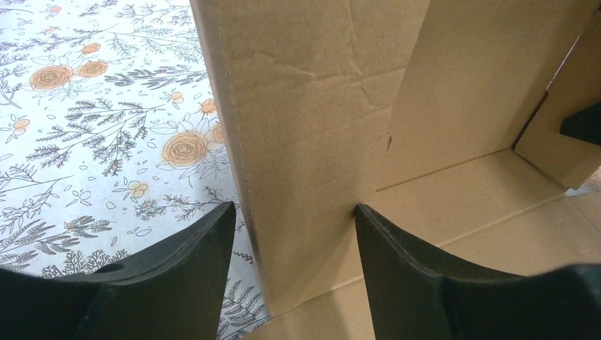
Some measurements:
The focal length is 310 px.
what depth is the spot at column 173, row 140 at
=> 0.275 meters
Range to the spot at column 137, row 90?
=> 0.309 meters
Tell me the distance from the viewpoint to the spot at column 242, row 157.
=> 0.095 meters
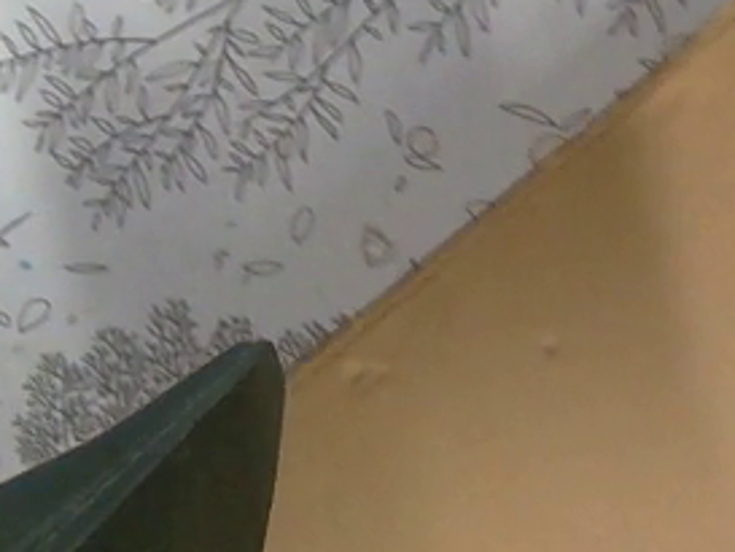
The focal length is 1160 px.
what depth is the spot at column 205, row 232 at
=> 0.248 meters
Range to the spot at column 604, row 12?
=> 0.229 meters
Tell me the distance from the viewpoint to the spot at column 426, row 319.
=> 0.244 meters
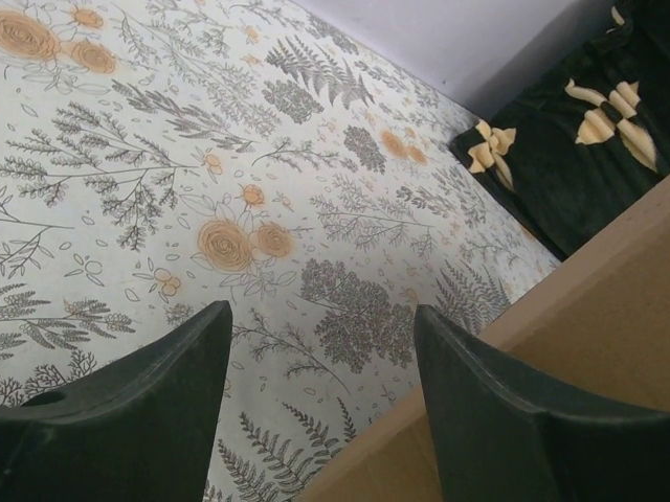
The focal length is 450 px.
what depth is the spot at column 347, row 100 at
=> 0.504 meters
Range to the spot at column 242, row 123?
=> 0.372 meters
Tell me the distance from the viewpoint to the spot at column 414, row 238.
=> 0.449 meters
